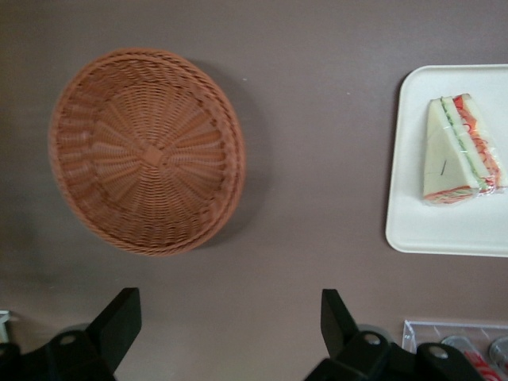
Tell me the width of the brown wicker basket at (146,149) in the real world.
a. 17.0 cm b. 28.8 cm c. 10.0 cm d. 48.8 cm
b

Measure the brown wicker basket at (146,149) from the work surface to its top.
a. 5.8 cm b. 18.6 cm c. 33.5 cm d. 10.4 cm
a

